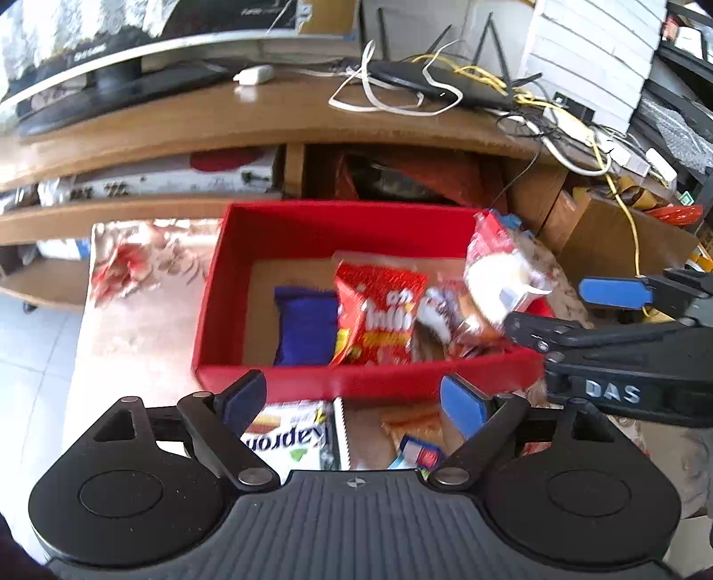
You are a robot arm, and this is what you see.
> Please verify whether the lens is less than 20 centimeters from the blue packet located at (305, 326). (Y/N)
N.
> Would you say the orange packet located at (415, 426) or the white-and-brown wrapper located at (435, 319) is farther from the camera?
The white-and-brown wrapper is the more distant one.
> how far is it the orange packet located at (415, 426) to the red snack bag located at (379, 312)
9.3 centimeters or so.
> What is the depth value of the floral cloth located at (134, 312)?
It's about 27.8 centimeters away.
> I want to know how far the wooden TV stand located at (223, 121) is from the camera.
Estimated at 29.9 centimeters.
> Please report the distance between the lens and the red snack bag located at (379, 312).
I'd estimate 25.6 centimeters.
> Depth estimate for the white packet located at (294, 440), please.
Its depth is about 20.0 centimeters.
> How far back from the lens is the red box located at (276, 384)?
It's 20.1 centimeters away.
